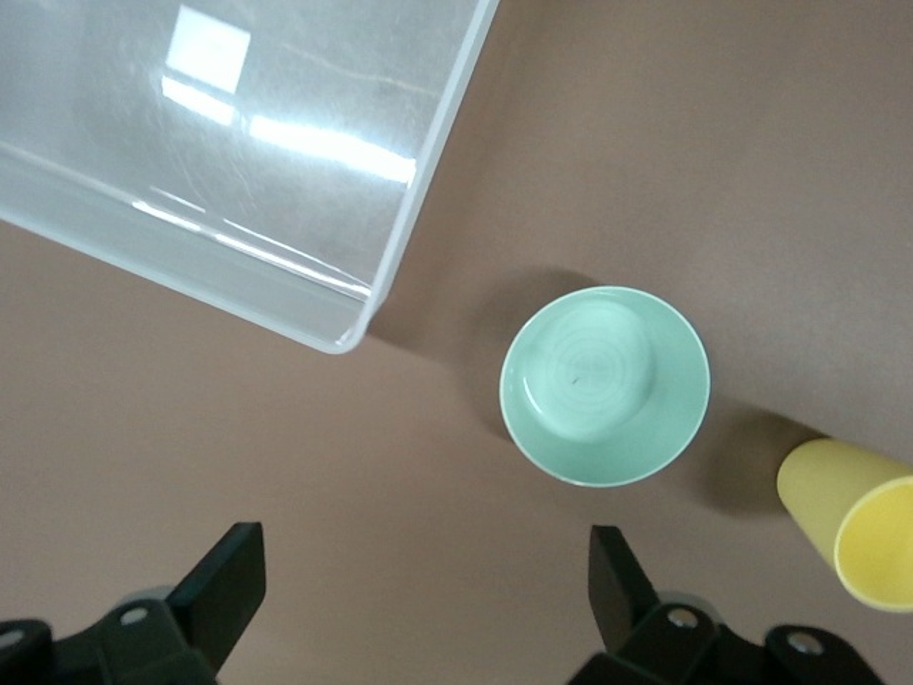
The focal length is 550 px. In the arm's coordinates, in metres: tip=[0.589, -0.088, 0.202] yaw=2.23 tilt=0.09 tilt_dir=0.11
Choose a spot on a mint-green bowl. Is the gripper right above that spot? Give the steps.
Mint-green bowl: pixel (607, 371)
Going straight down, the gripper lands at: (460, 390)
Gap right in the picture: about 0.096 m
Gap up in the picture: about 0.011 m
Picture right, in the arm's axes = (cos(yaw), sin(yaw)) = (cos(2.23), sin(2.23)) = (-0.612, 0.790)
Picture up, in the arm's axes = (-sin(yaw), cos(yaw)) = (-0.790, -0.612)
Move = gap right * picture right + gap up * picture up = 0.096 * (-0.612, 0.790) + 0.011 * (-0.790, -0.612) = (-0.067, 0.069) m
Target = tip + move = (0.589, -0.088) + (-0.067, 0.069) = (0.522, -0.019) m
Distance to move = sqrt((-0.067)^2 + 0.069^2) = 0.096 m
Lined up (within 0.02 m)? 0.096 >= 0.02, so no
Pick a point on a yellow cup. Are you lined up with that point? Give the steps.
Yellow cup: pixel (848, 495)
Going straight down, the gripper lands at: (460, 390)
Gap right in the picture: about 0.213 m
Gap up in the picture: about -0.044 m
Picture right, in the arm's axes = (cos(yaw), sin(yaw)) = (cos(2.23), sin(2.23)) = (-0.612, 0.790)
Picture up, in the arm's axes = (-sin(yaw), cos(yaw)) = (-0.790, -0.612)
Move = gap right * picture right + gap up * picture up = 0.213 * (-0.612, 0.790) + (-0.044) * (-0.790, -0.612) = (-0.096, 0.195) m
Target = tip + move = (0.589, -0.088) + (-0.096, 0.195) = (0.493, 0.107) m
Distance to move = sqrt((-0.096)^2 + 0.195^2) = 0.217 m
Lined up (within 0.02 m)? 0.217 >= 0.02, so no
